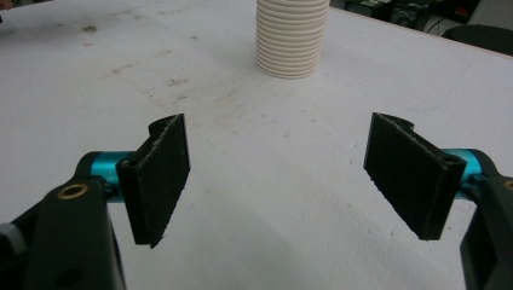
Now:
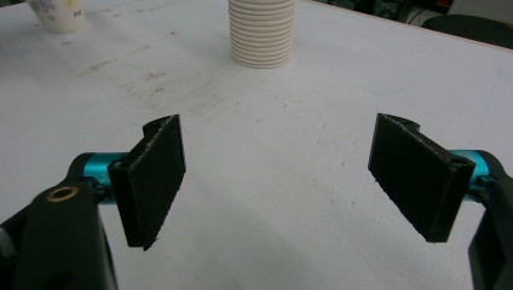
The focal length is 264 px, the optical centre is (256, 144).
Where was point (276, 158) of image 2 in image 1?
[306, 179]
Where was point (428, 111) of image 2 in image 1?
[468, 133]
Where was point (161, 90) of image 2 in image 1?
[184, 97]
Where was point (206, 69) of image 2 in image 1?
[229, 77]
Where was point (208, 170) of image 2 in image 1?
[234, 189]
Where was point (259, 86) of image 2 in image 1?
[285, 97]
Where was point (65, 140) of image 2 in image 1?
[85, 148]
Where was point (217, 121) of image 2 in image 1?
[242, 134]
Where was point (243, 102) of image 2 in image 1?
[269, 114]
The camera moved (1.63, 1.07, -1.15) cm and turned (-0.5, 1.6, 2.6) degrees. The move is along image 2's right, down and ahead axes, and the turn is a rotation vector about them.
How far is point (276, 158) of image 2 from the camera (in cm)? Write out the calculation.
Same point in image 1: (306, 179)
Lens distortion: small
With the camera's turn undone = (306, 179) rotated by (0.5, -1.6, -2.6) degrees = (300, 174)
Disparity in x = 300 - 276 = 24 px
Pixels from centre = 300 - 256 = 44 px
Depth = (focal length * move right - pixels from centre * move ahead) / disparity = (264 * 1.63 - 44 * (-1.15)) / 24 = (430.32 - (-50.6)) / 24 = 480.92 / 24 = 20.0 cm
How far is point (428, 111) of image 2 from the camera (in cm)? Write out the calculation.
Same point in image 1: (468, 133)
Lens distortion: small
With the camera's turn undone = (468, 133) rotated by (0.5, -1.6, -2.6) degrees = (456, 122)
Disparity in x = 456 - 428 = 28 px
Pixels from centre = 456 - 256 = 200 px
Depth = (focal length * move right - pixels from centre * move ahead) / disparity = (264 * 1.63 - 200 * (-1.15)) / 28 = (430.32 - (-230)) / 28 = 660.32 / 28 = 23.6 cm
